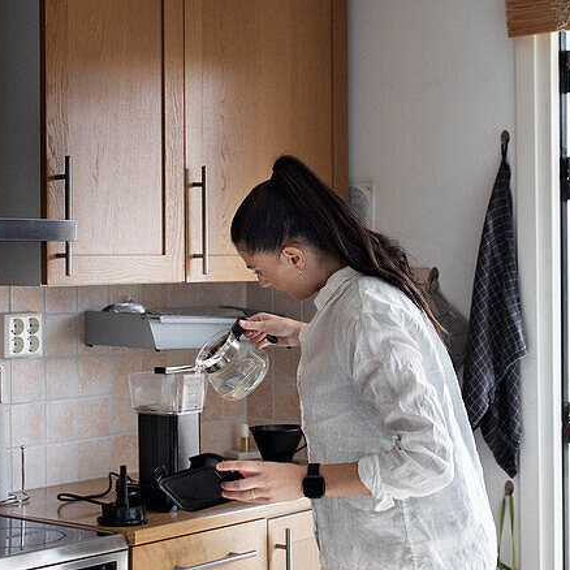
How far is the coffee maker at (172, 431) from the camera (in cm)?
295.1
